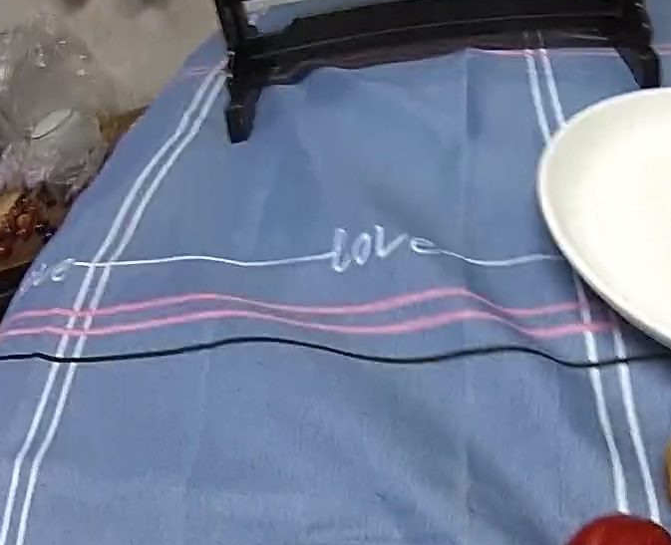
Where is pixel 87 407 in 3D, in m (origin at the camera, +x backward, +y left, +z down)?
(-0.316, 0.141, 0.066)

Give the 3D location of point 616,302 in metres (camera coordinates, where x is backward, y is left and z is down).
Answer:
(-0.240, -0.118, 0.011)

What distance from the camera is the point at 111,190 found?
0.464 m

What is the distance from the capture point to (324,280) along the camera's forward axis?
1.121 ft

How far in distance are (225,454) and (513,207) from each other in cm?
21.2

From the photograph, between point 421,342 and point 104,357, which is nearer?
point 421,342

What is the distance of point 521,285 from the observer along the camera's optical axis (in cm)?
30.7

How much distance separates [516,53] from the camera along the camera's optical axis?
20.06 inches

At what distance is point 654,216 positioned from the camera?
0.311 metres

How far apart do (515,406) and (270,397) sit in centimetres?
11.5

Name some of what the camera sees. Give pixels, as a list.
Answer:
- thin black cable (273,340)

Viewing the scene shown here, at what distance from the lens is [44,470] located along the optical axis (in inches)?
11.51

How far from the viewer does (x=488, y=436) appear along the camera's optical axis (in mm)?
246

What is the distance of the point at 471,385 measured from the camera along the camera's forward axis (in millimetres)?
266

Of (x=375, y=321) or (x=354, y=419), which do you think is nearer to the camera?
(x=354, y=419)

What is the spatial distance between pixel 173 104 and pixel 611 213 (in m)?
0.414

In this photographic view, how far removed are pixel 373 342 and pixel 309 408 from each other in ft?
0.153

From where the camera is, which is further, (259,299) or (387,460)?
(259,299)
